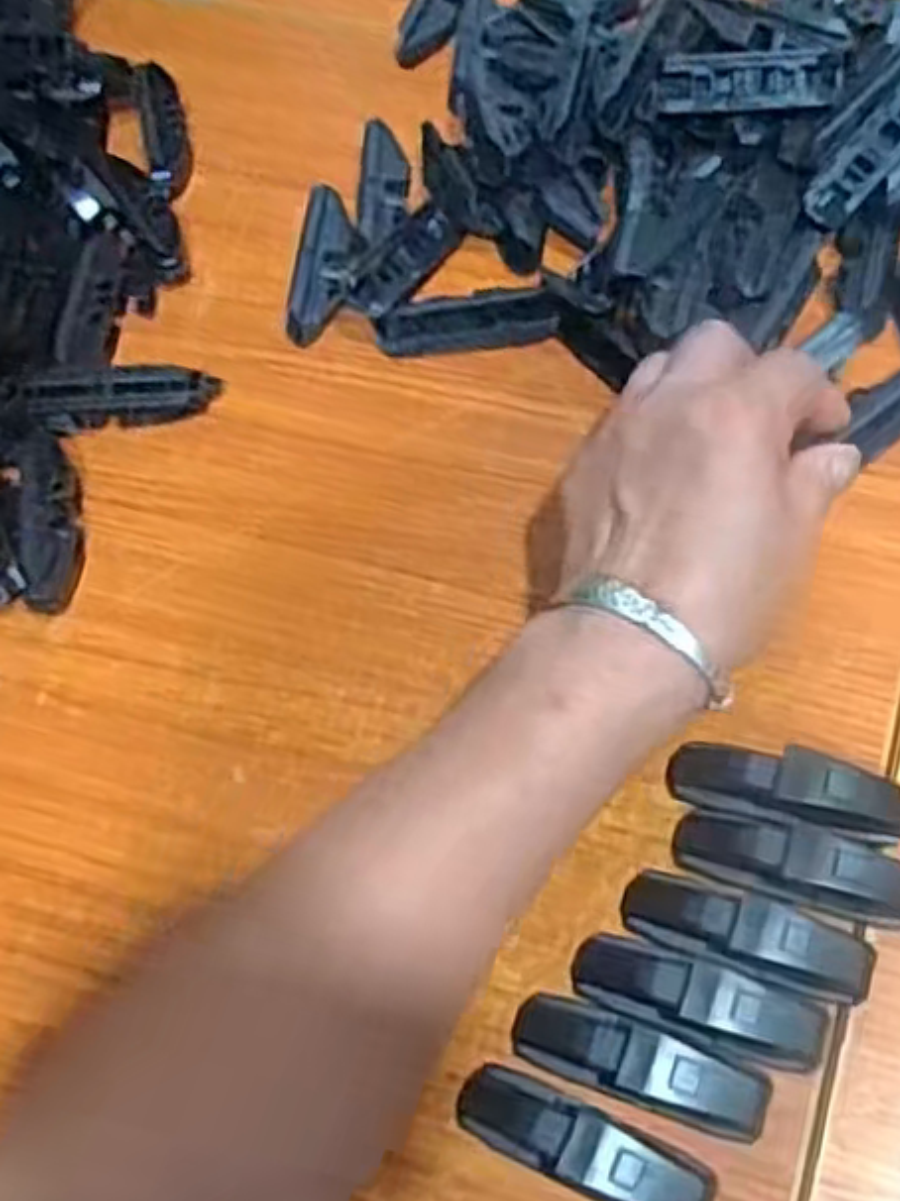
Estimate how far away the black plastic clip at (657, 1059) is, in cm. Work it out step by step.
Endpoints: (515, 1017), (766, 1110)
Actual size ≈ 7.8 cm
Size in the image = √((766 − 515)² + (1110 − 1017)²) = 268 px
Focal length ≈ 1230 px
Depth = focal length × actual size / size in the image = 1230 × 7.8 / 268 = 35.8 cm
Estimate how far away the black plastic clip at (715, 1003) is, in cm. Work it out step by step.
Endpoints: (576, 951), (825, 1046)
Actual size ≈ 7.8 cm
Size in the image = √((825 − 576)² + (1046 − 951)²) = 267 px
Depth = focal length × actual size / size in the image = 1230 × 7.8 / 267 = 35.9 cm
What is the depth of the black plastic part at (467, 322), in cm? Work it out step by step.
Endpoints: (375, 332), (560, 313)
Actual size ≈ 7.5 cm
Size in the image = √((560 − 375)² + (332 − 313)²) = 186 px
Depth = focal length × actual size / size in the image = 1230 × 7.5 / 186 = 49.6 cm
